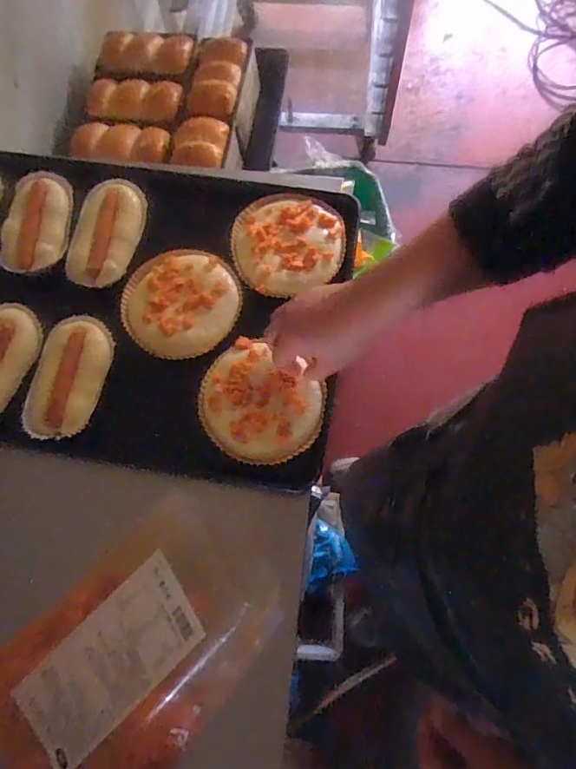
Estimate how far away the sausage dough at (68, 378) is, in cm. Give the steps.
Edge pixels: (88, 316), (45, 440)
Physical size ~ 16.1 cm
Apparent size = sqrt((88 - 45)**2 + (440 - 316)**2) = 131 px
Focal length ~ 490 px
Distance from the camera = focal length * physical size / apparent size = 490 * 16.1 / 131 = 60.2 cm
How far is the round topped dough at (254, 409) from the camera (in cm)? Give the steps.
Edge pixels: (207, 370), (313, 443)
Physical size ~ 15.3 cm
Apparent size = sqrt((313 - 207)**2 + (443 - 370)**2) = 129 px
Distance from the camera = focal length * physical size / apparent size = 490 * 15.3 / 129 = 58.1 cm
